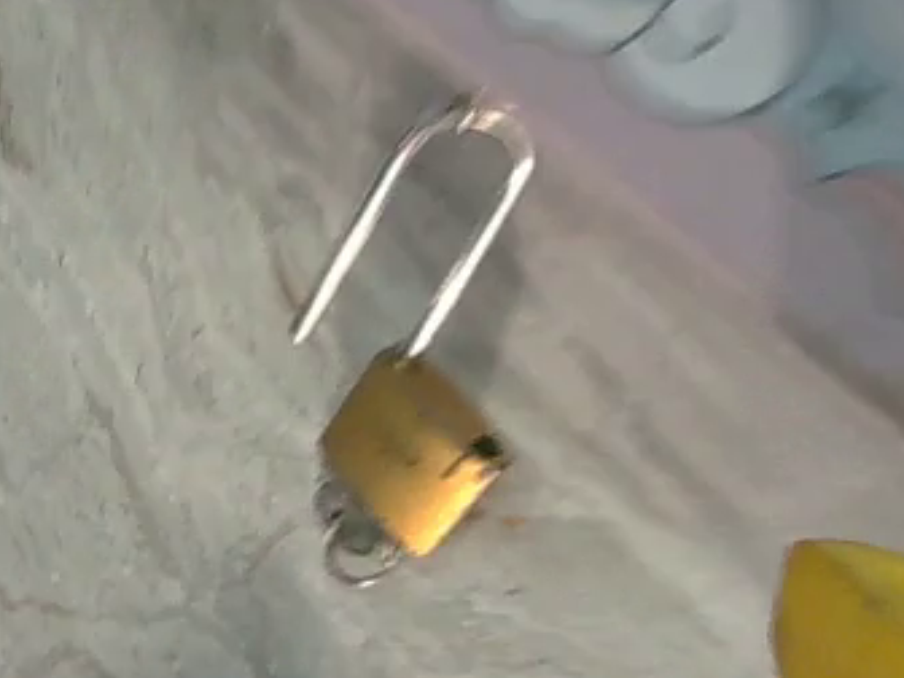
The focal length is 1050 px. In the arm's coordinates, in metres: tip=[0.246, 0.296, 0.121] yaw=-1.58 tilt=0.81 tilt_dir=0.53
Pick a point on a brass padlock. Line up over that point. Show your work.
Brass padlock: at (415, 456)
Spot straight below the gripper: (648, 523)
Error right in the image ≈ -0.034 m
Error up in the image ≈ 0.013 m
Image right, in the arm's axes = (cos(yaw), sin(yaw)) = (cos(-1.58), sin(-1.58)) = (-0.009, -1.000)
Image up, in the arm's axes = (-sin(yaw), cos(yaw)) = (1.000, -0.009)
Move = error right · image right + error up · image up = -0.034 · (-0.009, -1.000) + 0.013 · (1.000, -0.009) = (0.013, 0.034) m
Target = tip + move = (0.246, 0.296) + (0.013, 0.034) = (0.259, 0.330) m
Distance to move = √(0.013² + 0.034²) = 0.036 m
Lined up to begin with (within 0.02 m)? 0.036 ≥ 0.02, so no
